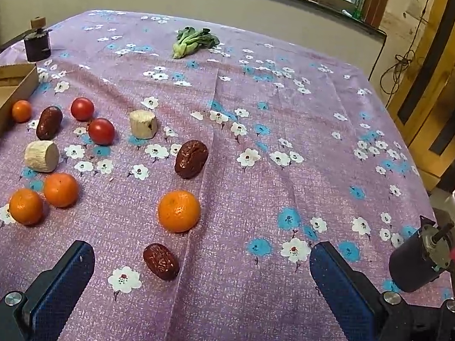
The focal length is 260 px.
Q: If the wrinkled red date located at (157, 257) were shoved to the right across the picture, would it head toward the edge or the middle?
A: The middle
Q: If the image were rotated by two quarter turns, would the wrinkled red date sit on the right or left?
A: Right
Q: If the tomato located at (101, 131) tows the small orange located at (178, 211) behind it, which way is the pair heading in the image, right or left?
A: Left
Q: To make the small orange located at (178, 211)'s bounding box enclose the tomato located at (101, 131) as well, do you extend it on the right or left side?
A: Left
